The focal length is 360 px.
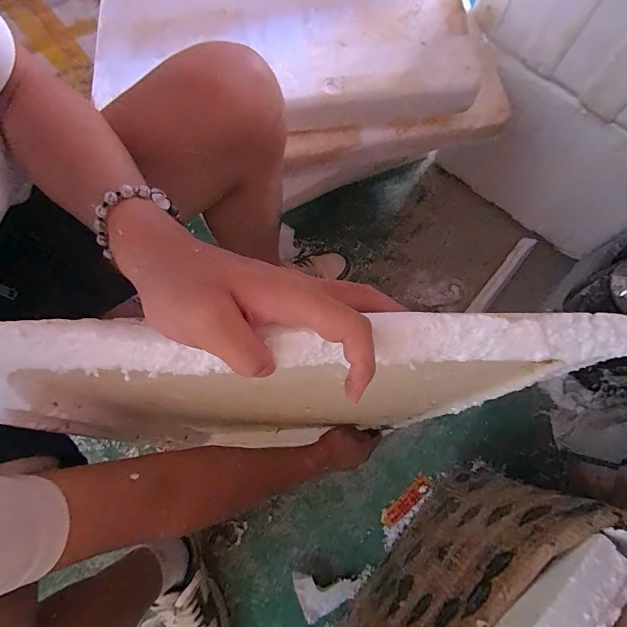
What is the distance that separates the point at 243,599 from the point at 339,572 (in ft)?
0.586

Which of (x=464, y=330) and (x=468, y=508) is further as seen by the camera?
(x=468, y=508)

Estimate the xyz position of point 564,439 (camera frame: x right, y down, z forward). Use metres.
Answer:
(0.509, 0.257, 0.741)

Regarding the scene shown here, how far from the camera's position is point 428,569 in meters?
0.483

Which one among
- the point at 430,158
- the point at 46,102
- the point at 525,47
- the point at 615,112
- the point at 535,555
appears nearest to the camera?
the point at 46,102

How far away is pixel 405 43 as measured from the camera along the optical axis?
0.548 meters

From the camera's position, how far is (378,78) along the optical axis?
53.3 cm

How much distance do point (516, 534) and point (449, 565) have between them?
10.2 cm

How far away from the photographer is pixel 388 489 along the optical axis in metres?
0.721

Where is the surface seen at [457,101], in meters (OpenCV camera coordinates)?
(0.213, -0.314, 0.541)

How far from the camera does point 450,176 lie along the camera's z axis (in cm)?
93.4

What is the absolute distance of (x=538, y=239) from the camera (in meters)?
0.882

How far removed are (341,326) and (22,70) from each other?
13.34 inches

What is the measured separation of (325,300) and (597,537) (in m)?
0.364

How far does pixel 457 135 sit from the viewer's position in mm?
617

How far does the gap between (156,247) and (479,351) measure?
214 millimetres

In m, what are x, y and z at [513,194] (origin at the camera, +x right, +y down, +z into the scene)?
(0.471, -0.279, 0.858)

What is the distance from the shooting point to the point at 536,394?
2.607 feet

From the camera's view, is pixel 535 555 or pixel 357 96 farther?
pixel 357 96

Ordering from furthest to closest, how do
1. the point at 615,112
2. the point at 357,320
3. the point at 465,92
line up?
the point at 615,112
the point at 465,92
the point at 357,320

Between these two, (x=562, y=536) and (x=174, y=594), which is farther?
(x=174, y=594)

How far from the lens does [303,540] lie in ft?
2.289

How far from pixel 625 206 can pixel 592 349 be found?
65.3 cm
